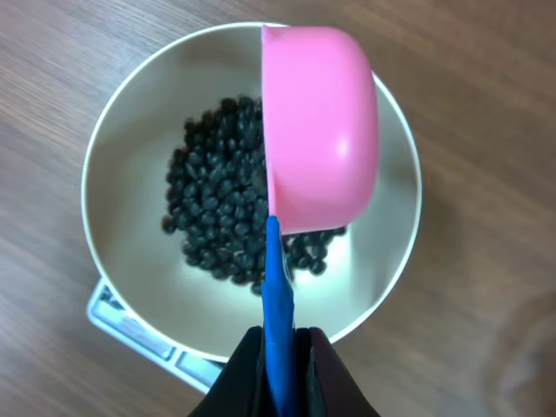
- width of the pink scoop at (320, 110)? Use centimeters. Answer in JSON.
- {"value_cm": 3.9}
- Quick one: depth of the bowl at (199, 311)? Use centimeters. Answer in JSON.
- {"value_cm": 21.2}
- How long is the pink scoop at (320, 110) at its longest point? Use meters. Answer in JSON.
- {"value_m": 0.073}
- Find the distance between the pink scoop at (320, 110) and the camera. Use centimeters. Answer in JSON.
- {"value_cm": 12.7}
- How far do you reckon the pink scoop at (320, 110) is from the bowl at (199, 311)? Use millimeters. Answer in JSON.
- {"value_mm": 139}
